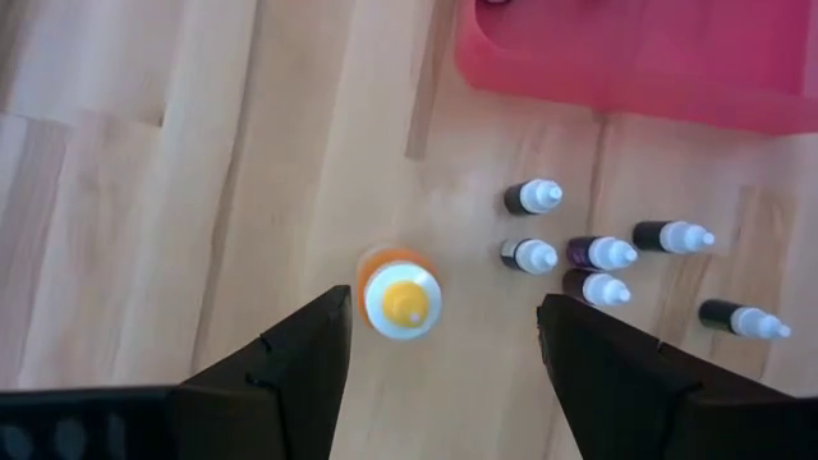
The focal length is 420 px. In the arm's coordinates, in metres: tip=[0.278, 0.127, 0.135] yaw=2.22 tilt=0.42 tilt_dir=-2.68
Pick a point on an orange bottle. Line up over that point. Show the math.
Orange bottle: at (401, 294)
Spot straight below the gripper: (435, 295)
Offset right in the picture: about -0.011 m
Offset up in the picture: about 0.001 m
Picture right, in the arm's axes = (cos(yaw), sin(yaw)) = (cos(2.22), sin(2.22)) = (-0.605, 0.797)
Picture up, in the arm's axes = (-sin(yaw), cos(yaw)) = (-0.797, -0.605)
Move = offset right * picture right + offset up * picture up = -0.011 * (-0.605, 0.797) + 0.001 * (-0.797, -0.605) = (0.006, -0.009) m
New position = tip + move = (0.278, 0.127) + (0.006, -0.009) = (0.284, 0.118) m
Length of the move = sqrt(0.006^2 + (-0.009)^2) = 0.011 m
Lined up before moving (within 0.02 m)? 0.011 < 0.02, so yes
